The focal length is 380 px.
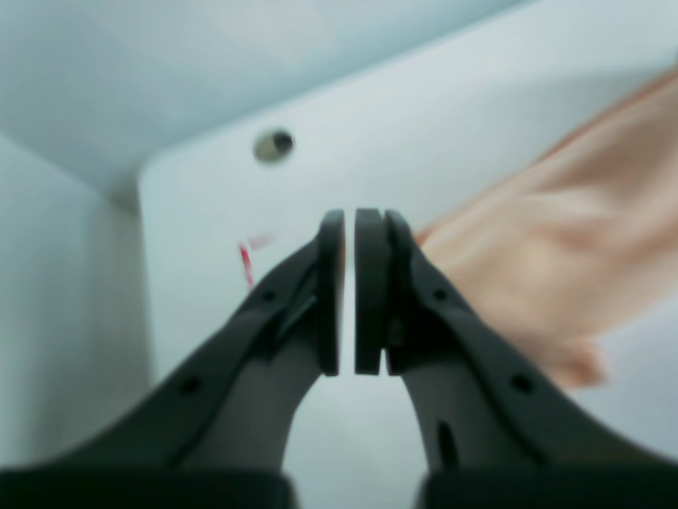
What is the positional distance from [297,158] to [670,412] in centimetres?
50.9

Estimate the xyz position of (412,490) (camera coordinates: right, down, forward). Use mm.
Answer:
(72, 230, 366)

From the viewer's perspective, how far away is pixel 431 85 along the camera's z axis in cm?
53.1

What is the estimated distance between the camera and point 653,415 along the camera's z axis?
338 mm

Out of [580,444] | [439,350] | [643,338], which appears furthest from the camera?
[643,338]

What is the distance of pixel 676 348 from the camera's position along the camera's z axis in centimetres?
34.9

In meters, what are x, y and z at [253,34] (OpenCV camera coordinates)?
(-0.112, -0.291, 0.516)

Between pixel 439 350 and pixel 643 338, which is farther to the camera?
pixel 643 338

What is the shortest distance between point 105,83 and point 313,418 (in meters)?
0.512

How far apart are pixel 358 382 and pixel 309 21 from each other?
464 mm

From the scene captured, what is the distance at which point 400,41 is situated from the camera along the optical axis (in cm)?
56.2

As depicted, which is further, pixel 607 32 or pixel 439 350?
pixel 607 32

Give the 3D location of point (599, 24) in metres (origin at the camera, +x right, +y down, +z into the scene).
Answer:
(0.347, -0.305, 0.488)

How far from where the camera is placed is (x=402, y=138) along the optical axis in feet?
1.689

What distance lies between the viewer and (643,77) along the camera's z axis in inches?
17.59

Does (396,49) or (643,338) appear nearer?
(643,338)

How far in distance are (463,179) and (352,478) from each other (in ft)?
1.182

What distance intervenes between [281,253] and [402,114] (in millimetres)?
253

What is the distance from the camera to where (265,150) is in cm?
56.9

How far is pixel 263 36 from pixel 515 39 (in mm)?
344

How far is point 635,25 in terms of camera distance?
1.545 feet

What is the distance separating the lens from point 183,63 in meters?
0.533

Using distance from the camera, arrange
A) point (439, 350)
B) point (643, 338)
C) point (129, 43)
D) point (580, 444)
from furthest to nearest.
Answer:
point (129, 43) → point (643, 338) → point (439, 350) → point (580, 444)
